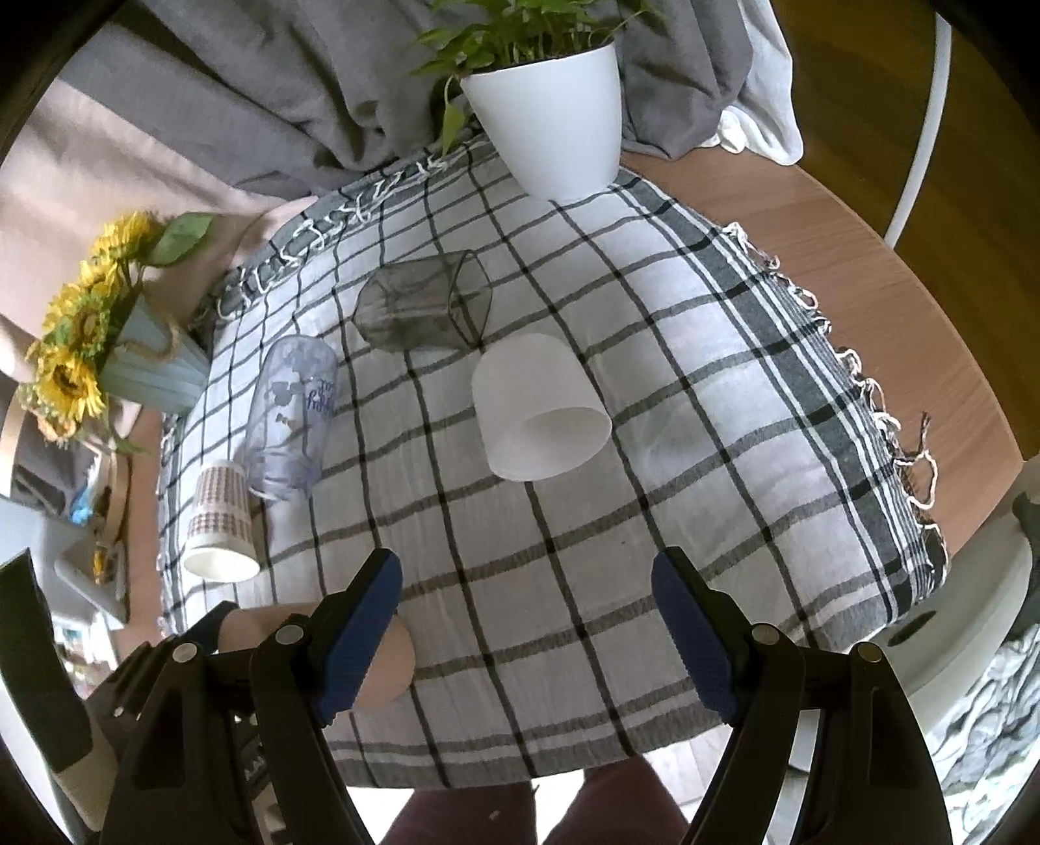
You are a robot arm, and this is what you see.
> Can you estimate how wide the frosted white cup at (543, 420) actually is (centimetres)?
6.2
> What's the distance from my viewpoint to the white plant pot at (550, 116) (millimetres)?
242
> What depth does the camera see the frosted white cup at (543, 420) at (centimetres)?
19.3
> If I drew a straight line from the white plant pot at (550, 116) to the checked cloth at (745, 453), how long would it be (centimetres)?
29.5
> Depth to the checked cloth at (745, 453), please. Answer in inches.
8.5
